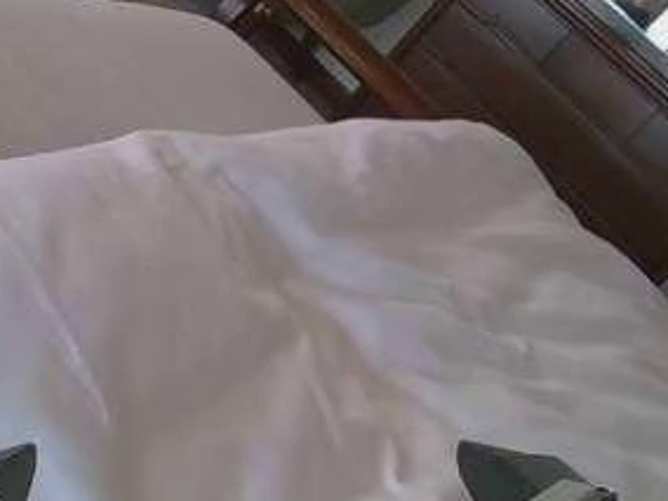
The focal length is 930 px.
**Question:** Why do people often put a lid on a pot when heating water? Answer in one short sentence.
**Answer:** A lid keeps the heat in, so the water boils faster.

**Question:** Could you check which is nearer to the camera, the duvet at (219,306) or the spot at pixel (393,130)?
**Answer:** duvet at (219,306)

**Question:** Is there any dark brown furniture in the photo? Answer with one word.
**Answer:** Yes

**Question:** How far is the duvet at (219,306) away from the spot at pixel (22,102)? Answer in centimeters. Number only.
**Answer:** 52.1

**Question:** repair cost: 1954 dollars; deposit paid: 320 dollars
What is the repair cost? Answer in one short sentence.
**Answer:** The repair cost is 1954 dollars.

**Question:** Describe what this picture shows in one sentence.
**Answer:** A pale, wrinkled piece of bedding fills most of the view, with dark brown wooden furniture behind it and two dark gripper tips at the bottom edge.

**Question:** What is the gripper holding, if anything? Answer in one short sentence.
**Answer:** The gripper doesn't appear to be holding anything.

